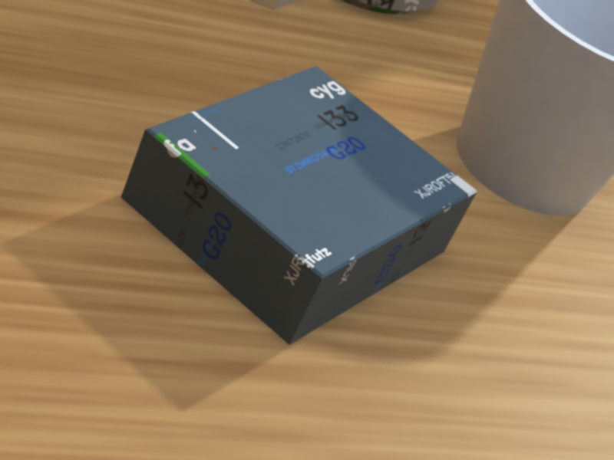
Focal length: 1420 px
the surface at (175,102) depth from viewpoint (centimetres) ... 51.3
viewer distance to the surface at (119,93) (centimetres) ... 50.5
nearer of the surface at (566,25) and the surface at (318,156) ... surface at (318,156)
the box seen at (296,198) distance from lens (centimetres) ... 44.2
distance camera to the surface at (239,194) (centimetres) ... 43.3
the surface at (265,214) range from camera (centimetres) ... 43.0
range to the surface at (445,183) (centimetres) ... 47.9
